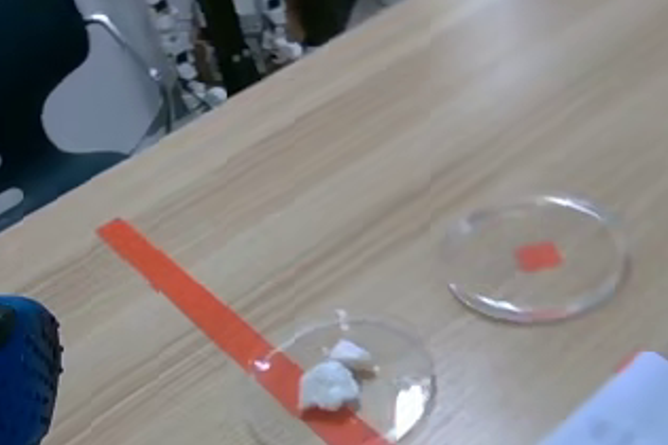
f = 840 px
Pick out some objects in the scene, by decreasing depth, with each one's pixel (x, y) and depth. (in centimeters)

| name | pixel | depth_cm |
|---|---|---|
| clear petri dish | [541, 259] | 42.7 |
| white chunk | [350, 354] | 39.5 |
| white chunk | [329, 386] | 38.1 |

